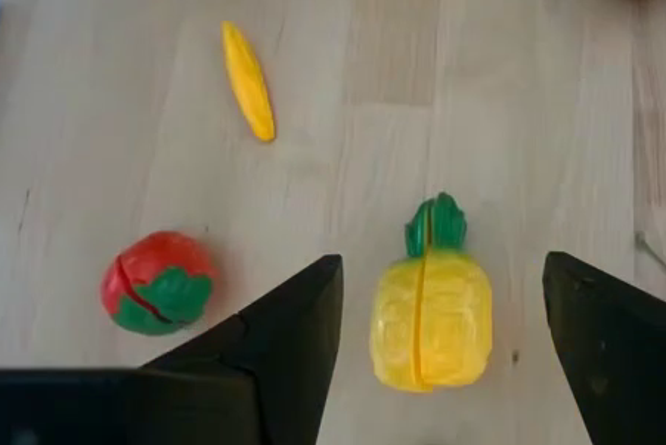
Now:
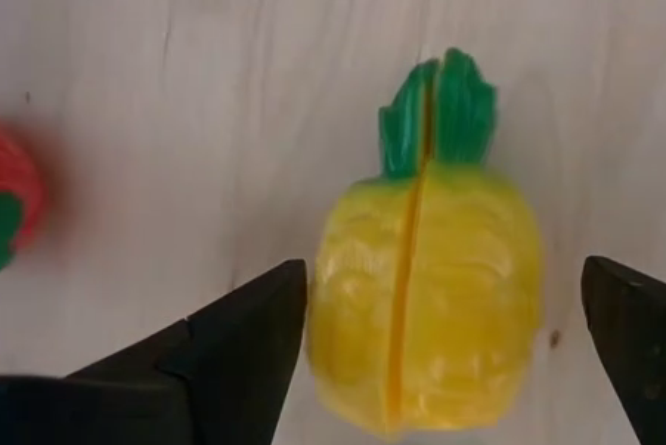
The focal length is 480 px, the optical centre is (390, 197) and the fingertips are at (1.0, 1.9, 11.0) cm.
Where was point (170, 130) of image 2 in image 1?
[286, 242]
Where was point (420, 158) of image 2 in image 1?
[425, 246]
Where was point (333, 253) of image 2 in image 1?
[383, 295]
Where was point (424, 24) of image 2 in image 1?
[426, 183]
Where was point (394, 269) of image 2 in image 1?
[414, 298]
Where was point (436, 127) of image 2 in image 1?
[433, 231]
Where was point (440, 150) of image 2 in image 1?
[435, 241]
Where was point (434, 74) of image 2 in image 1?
[432, 206]
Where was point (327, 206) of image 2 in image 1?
[377, 274]
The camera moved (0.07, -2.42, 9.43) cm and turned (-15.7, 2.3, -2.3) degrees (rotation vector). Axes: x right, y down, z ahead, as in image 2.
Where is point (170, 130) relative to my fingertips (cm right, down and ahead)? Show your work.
Same point in image 1: (286, 242)
Lens distortion: small
Without the rotation = (286, 242) rotated by (15.7, -2.3, 2.3) degrees = (265, 104)
Shift in x = 265 - 170 = 95 px
Pixels from centre = 265 - 390 = -125 px
Depth = (focal length * move right - pixels from centre * move ahead) / shift = (480 * 0.07 - (-125) * 9.43) / 95 = (33.6 - (-1178.75)) / 95 = 1212.35 / 95 = 12.8 cm
Right of the camera = (x - centre x) * depth / focal length = (170 - 390) * 12.8 / 480 = -5.9 cm
Down from the camera = (y - centre y) * depth / focal length = (130 - 197) * 12.8 / 480 = -1.8 cm
From the fingertips = (right, down, depth) - fingertips = (-5.9, -1.8, 12.8) - (1.0, 1.9, 11.0) = (-6.9, -3.7, 1.8) cm
Would the fingertips close on that exact spot? no
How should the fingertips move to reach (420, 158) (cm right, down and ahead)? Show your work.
Same point in image 1: (425, 246)
Lens distortion: small
Without the rotation = (425, 246) rotated by (15.7, -2.3, 2.3) degrees = (406, 115)
Shift in y = 115 - 158 = -43 px
Pixels from centre = 115 - 197 = -82 px
Depth = (focal length * move down - pixels from centre * move ahead) / shift = (480 * (-2.42) - (-82) * 9.43) / (-43) = (-1161.6 - (-773.26)) / (-43) = -388.34 / (-43) = 9.0 cm
Right of the camera = (x - centre x) * depth / focal length = (420 - 390) * 9.0 / 480 = 0.6 cm
Down from the camera = (y - centre y) * depth / focal length = (158 - 197) * 9.0 / 480 = -0.7 cm
From the fingertips = (right, down, depth) - fingertips = (0.6, -0.7, 9.0) - (1.0, 1.9, 11.0) = (-0.4, -2.6, -2.0) cm
Would the fingertips close on that exact spot? no
